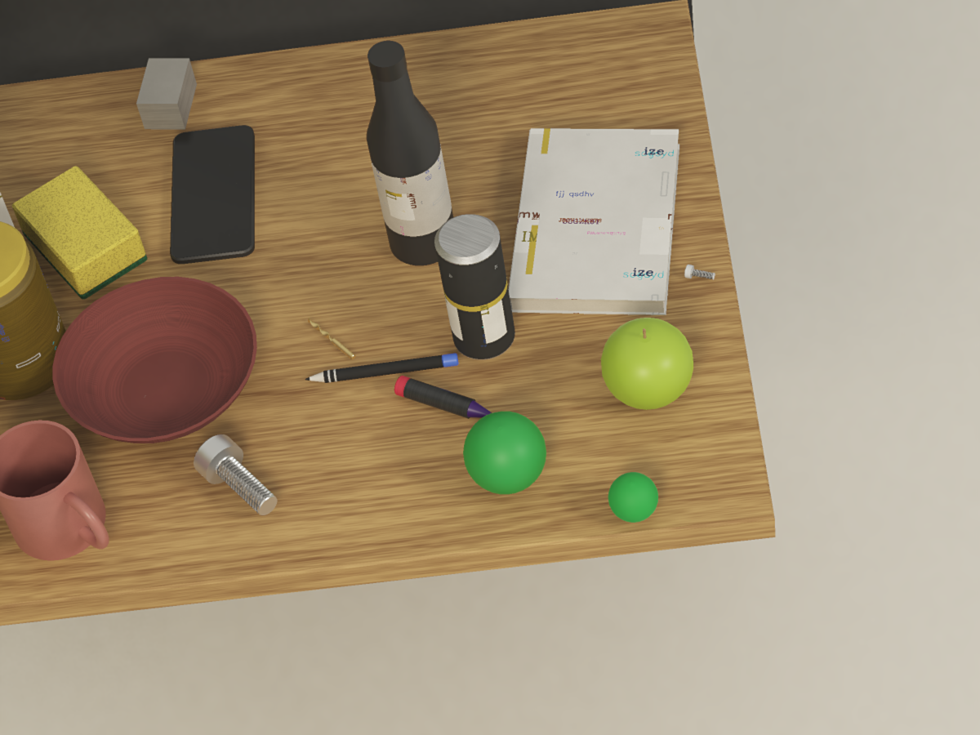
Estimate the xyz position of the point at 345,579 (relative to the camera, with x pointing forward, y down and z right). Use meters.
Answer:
(1.887, 0.170, -0.116)

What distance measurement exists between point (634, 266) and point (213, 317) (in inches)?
14.28

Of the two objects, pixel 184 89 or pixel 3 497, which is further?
pixel 184 89

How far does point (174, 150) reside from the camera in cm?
216.1

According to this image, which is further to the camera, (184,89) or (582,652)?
(582,652)

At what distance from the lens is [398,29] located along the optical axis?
2.322 meters

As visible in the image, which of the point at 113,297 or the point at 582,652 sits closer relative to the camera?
the point at 113,297

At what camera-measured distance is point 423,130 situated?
1.943 m

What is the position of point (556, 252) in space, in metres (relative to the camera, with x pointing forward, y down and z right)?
(2.022, -0.099, 0.057)

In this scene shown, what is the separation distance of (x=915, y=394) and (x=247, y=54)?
0.966m

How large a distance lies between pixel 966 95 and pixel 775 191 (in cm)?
30.0

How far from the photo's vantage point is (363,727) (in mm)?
2637

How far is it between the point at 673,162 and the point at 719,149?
1051mm

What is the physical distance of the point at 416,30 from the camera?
91.53 inches

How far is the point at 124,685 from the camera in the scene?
2.703 meters

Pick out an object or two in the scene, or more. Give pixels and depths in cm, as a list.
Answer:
- marker [438, 398]: 194.5 cm
- book [595, 222]: 203.8 cm

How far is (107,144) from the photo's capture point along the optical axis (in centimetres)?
218.6

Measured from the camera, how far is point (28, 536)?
188.2 centimetres
